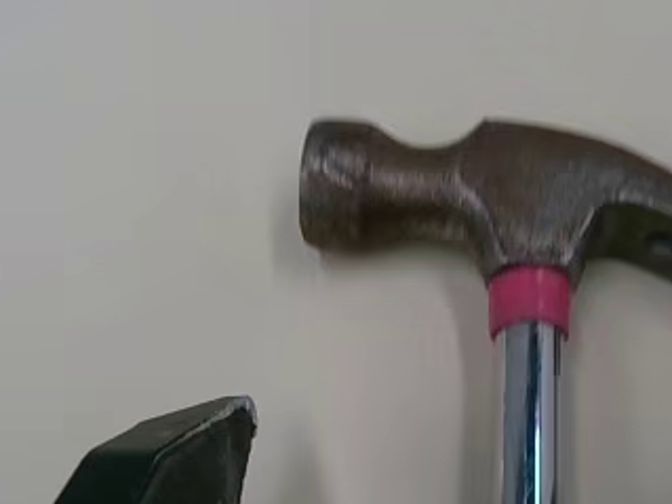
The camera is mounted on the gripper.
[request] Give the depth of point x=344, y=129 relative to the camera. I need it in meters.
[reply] 0.129 m
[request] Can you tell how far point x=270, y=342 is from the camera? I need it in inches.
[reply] 5.1 in
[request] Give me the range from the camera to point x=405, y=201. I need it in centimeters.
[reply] 12.4 cm
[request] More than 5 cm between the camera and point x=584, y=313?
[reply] Yes
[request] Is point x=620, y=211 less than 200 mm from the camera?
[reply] Yes
